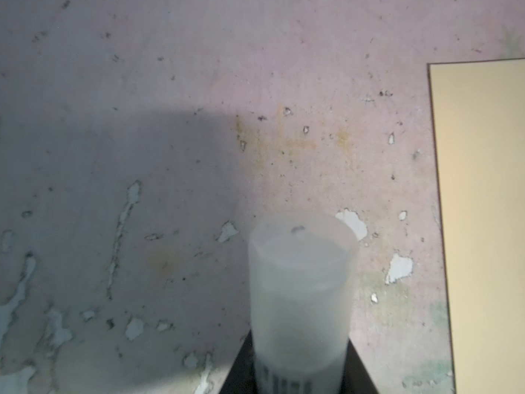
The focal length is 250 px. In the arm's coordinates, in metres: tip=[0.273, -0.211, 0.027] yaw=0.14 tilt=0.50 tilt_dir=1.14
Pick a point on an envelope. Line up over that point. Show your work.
Envelope: pixel (506, 106)
Where the gripper would land: (280, 311)
Offset right in the image ≈ 0.127 m
Offset up in the image ≈ 0.092 m
Image right, in the arm's axes = (cos(yaw), sin(yaw)) = (cos(0.14), sin(0.14)) = (0.990, 0.140)
Image up, in the arm's axes = (-sin(yaw), cos(yaw)) = (-0.140, 0.990)
Move = offset right * image right + offset up * image up = 0.127 * (0.990, 0.140) + 0.092 * (-0.140, 0.990) = (0.113, 0.109) m
Target = tip + move = (0.273, -0.211) + (0.113, 0.109) = (0.386, -0.102) m
Length of the move = sqrt(0.113^2 + 0.109^2) = 0.157 m
Lined up before the move (within 0.02 m)? 0.157 >= 0.02, so no
